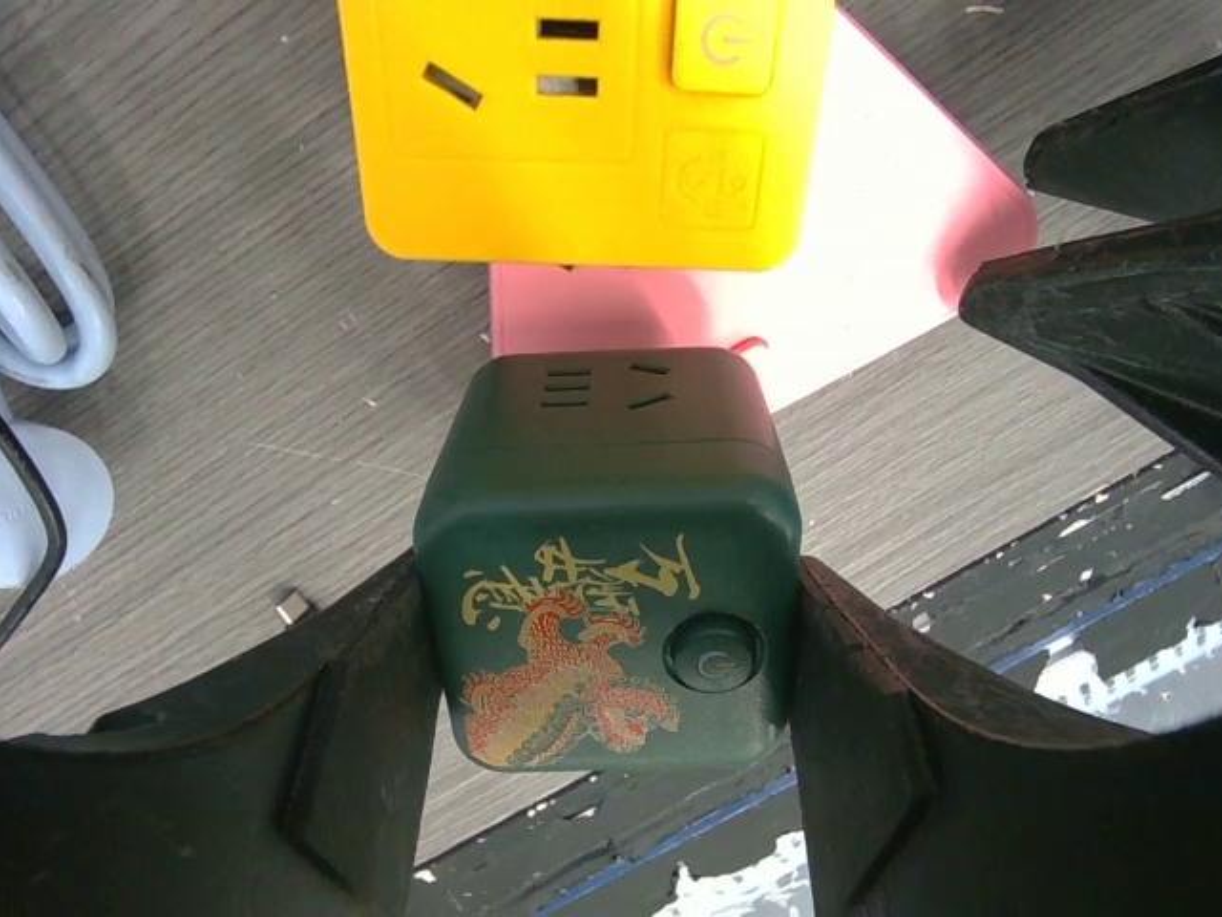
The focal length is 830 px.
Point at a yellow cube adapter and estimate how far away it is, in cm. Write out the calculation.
Pixel: (587, 128)
Endpoints: (356, 134), (814, 134)
Size in the image = 814 − 356 = 458 px
Real size ≈ 5.8 cm
Depth = focal length × real size ÷ size in the image = 830 × 5.8 ÷ 458 = 10.5 cm
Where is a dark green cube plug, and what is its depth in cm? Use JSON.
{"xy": [610, 505], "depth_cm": 11.5}
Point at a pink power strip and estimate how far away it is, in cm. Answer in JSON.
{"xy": [919, 211], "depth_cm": 16.8}
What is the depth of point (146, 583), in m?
0.23
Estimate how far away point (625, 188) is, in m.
0.11
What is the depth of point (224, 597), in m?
0.24
